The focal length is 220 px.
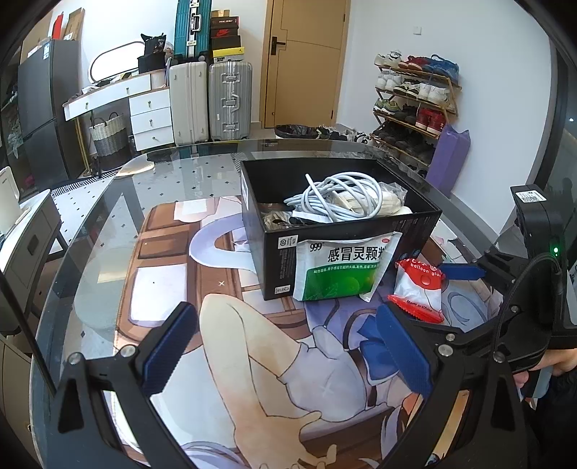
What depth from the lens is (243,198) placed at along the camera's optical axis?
21.0 cm

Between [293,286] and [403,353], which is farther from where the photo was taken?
[293,286]

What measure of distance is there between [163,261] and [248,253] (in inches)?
3.49

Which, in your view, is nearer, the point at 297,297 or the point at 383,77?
the point at 297,297

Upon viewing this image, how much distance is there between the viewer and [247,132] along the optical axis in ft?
5.644

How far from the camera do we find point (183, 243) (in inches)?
8.67

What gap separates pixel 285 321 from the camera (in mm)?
166

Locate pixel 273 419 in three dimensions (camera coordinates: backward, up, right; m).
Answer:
(-0.108, -0.115, -0.009)

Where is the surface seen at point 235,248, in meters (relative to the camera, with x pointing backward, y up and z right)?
(-0.222, -0.008, -0.053)

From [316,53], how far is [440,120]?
157.3 centimetres

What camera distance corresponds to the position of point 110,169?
1.365 m

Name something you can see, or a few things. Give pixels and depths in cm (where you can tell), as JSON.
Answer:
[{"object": "wooden door", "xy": [305, 61], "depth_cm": 178.4}, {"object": "glass desk", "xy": [108, 224]}, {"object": "printed mat", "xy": [252, 361], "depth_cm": 13.9}, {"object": "shoe rack", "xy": [415, 97], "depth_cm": 109.3}]

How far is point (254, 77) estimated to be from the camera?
176.7 cm

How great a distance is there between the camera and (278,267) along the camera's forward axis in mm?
154

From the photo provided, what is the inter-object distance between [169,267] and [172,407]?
13.1cm

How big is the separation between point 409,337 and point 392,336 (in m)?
0.014

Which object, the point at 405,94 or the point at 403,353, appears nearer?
the point at 403,353

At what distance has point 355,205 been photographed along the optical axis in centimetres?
18.6
